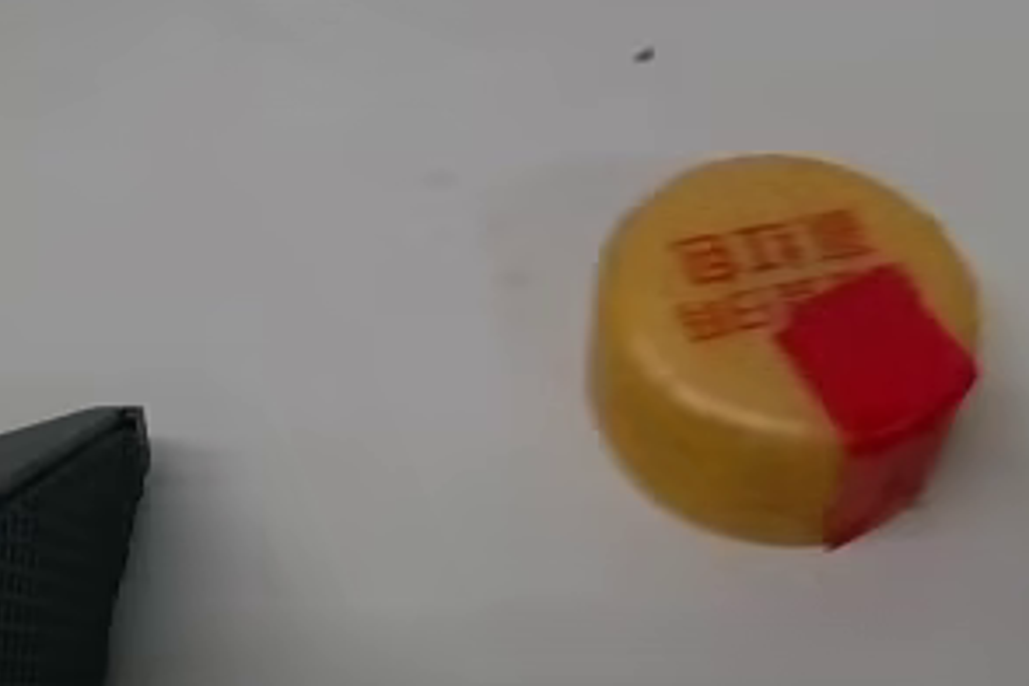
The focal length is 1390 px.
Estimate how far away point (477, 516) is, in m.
0.107
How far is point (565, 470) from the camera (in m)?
0.110
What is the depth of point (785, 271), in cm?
9.9
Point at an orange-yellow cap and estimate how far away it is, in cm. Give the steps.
Position in the image: (785, 309)
Edge pixels: (766, 542), (802, 159)
Size in the image = √((802 − 766)² + (542 − 159)²) = 385 px
True size ≈ 2.9 cm
Distance from the camera = focal length × true size / size in the image = 1390 × 2.9 / 385 = 10.5 cm
